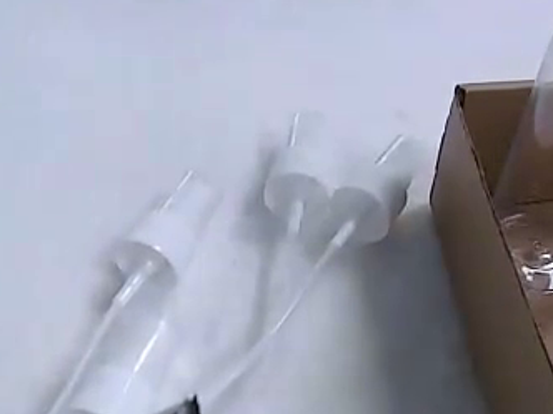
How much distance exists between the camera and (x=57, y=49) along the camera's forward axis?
0.354 metres

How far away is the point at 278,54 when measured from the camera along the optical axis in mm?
356

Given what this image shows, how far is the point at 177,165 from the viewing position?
0.299 meters

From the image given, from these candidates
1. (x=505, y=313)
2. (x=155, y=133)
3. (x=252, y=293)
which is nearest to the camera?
(x=505, y=313)

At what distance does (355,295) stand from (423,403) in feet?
0.145

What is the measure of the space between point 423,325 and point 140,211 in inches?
4.37

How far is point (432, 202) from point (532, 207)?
0.141ft

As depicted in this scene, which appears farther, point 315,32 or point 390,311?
point 315,32

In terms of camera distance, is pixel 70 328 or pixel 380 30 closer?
pixel 70 328

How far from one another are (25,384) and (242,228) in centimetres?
9.3

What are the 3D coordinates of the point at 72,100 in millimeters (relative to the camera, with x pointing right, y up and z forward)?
(-88, 46, 327)

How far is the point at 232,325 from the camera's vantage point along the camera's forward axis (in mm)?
242

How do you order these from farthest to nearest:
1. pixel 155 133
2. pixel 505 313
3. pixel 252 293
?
pixel 155 133 → pixel 252 293 → pixel 505 313

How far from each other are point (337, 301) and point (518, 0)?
22.0 centimetres

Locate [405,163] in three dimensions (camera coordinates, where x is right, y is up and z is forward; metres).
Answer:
(0.050, 0.016, 0.293)

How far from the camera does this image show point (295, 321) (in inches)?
9.55

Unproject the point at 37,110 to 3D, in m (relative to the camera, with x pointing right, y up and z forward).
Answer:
(-0.101, 0.041, 0.320)

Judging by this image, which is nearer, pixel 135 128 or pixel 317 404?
pixel 317 404

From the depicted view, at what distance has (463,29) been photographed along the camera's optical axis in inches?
14.68

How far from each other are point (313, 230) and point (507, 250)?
0.080 meters

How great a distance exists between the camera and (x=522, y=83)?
9.98 inches

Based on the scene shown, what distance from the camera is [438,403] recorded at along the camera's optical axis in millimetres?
223

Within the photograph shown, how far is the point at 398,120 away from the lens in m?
0.322
